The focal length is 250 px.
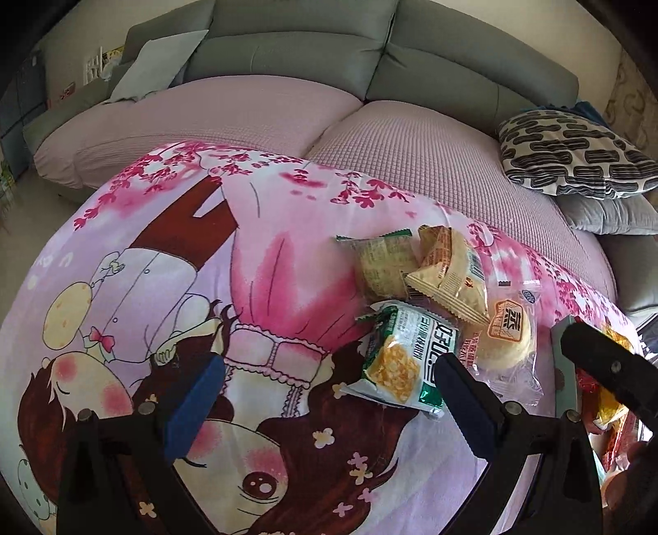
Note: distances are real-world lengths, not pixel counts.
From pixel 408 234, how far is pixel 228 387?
0.180m

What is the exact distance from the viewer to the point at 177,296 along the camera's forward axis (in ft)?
0.489

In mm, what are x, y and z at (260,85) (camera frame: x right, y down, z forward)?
(-188, -551, 526)

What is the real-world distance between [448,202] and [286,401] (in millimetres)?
295

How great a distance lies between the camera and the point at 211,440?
11.5 centimetres

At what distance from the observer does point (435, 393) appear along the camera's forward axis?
12.2 centimetres

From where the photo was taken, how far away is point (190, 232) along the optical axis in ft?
0.592

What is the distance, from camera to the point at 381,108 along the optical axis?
51.7 centimetres

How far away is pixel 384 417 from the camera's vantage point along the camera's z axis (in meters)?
0.136

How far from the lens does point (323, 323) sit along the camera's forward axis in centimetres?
16.7

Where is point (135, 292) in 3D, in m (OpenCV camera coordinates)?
(-0.137, 0.007, 0.142)

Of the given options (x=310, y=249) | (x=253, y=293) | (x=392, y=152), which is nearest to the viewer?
(x=253, y=293)

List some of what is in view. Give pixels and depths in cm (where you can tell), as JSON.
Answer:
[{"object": "green packet", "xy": [405, 362], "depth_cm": 13.0}, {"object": "clear-wrapped bun", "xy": [508, 341]}, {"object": "printed cloth", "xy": [255, 255], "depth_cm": 18.1}]

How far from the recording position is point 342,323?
169 millimetres

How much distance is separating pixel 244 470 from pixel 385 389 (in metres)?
0.093

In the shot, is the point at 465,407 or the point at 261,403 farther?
the point at 261,403

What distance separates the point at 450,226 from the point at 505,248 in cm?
7.9
